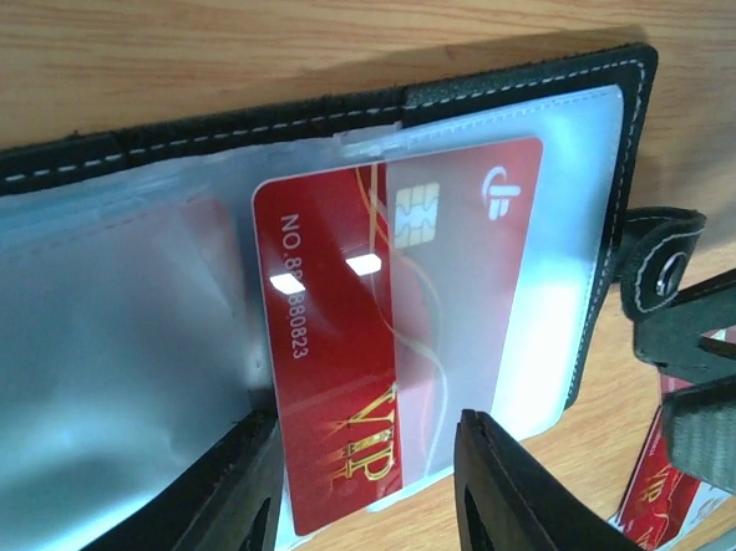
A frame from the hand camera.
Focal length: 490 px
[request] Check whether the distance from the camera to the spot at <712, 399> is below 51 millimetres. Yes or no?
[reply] No
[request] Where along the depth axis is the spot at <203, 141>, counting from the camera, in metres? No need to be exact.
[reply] The spot at <203, 141> is at a depth of 0.07 metres.
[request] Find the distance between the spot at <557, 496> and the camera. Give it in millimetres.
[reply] In camera coordinates, the spot at <557, 496> has a depth of 62 millimetres.
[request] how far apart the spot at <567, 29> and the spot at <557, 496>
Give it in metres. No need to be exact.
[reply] The distance separating the spot at <567, 29> and the spot at <557, 496> is roughly 0.08 metres.
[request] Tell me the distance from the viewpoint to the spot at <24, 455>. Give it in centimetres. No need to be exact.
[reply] The distance from the camera to the spot at <24, 455> is 8 centimetres.
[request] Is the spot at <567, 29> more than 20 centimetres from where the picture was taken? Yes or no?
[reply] No
